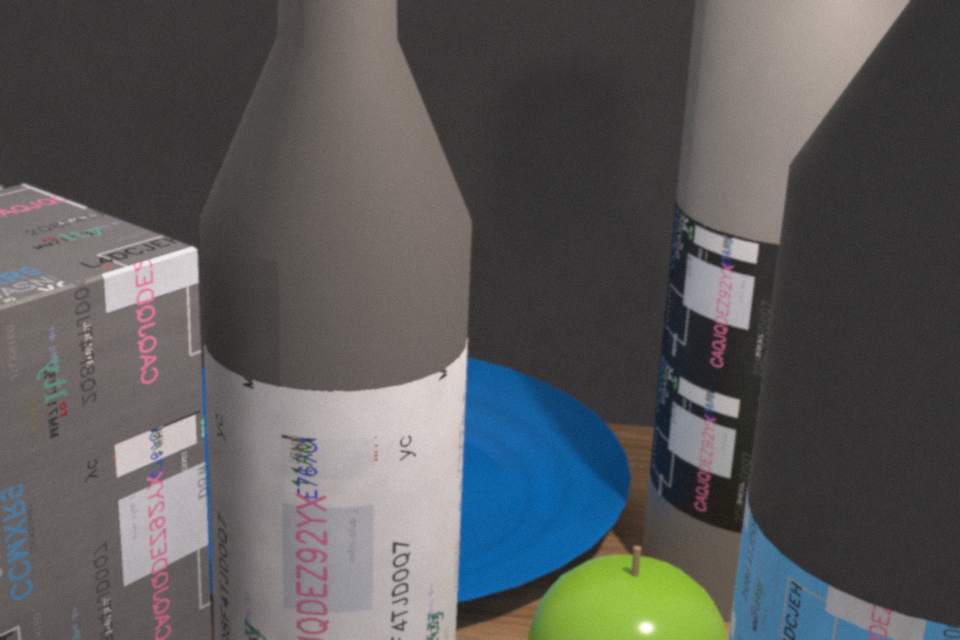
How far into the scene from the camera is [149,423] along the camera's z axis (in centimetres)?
36.0

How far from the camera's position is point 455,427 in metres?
0.42

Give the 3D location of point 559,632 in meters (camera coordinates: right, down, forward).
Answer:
(0.025, 0.100, 0.461)

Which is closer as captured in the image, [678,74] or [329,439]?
[329,439]

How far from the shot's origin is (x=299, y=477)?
0.40 m

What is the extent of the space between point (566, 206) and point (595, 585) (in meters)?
0.57

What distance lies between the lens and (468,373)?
2.346ft

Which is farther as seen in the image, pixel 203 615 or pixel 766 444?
pixel 203 615

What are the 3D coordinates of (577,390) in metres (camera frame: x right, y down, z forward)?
(0.072, 0.052, 1.067)

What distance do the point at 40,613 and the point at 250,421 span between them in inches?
3.01

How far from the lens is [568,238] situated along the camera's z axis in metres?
1.02

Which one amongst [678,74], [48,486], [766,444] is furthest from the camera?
[678,74]

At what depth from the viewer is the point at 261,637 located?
0.42 m

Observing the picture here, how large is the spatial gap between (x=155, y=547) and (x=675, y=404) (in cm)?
23.4

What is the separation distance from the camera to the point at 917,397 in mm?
273

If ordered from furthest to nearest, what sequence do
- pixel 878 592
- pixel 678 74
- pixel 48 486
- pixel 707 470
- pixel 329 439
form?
pixel 678 74 > pixel 707 470 > pixel 329 439 > pixel 48 486 > pixel 878 592

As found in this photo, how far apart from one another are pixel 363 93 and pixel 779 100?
167 millimetres

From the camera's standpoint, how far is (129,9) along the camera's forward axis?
1.00m

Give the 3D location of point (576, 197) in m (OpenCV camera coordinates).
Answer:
(0.068, -0.086, 1.011)

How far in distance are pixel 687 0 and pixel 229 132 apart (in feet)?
1.09

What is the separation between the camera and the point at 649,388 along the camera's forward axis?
1.06 meters

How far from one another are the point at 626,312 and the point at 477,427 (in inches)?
14.80
